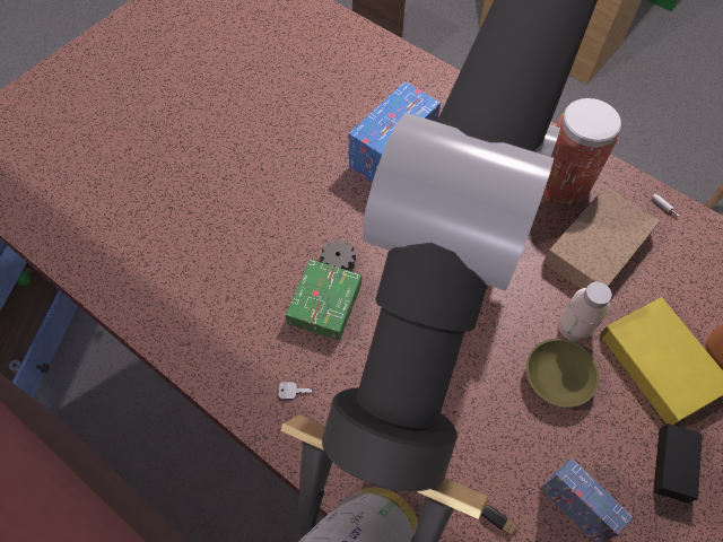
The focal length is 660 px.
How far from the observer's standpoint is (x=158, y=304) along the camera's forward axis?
35.26 inches

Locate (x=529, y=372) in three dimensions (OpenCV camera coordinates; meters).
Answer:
(0.211, 0.127, 0.836)

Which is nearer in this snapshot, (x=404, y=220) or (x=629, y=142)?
(x=404, y=220)

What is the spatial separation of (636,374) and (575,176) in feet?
0.913

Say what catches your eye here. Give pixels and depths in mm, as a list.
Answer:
- bottle [585, 312]: 813 mm
- gear [338, 254]: 924 mm
- box [323, 299]: 869 mm

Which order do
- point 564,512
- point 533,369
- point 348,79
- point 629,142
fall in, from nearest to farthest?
point 564,512
point 533,369
point 348,79
point 629,142

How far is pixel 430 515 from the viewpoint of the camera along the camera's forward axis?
0.393 meters

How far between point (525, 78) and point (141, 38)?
0.938 m

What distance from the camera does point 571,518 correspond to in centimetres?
76.6

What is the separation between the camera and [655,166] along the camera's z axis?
7.149 ft

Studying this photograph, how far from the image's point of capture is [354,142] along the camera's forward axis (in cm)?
95.3

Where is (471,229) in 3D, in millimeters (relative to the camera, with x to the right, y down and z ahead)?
(59, -22, 352)

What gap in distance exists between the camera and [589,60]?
7.455 ft

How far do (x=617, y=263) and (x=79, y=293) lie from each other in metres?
0.730

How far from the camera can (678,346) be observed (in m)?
0.843

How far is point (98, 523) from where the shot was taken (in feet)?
2.343

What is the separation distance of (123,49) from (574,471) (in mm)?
963

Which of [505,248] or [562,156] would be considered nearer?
[505,248]
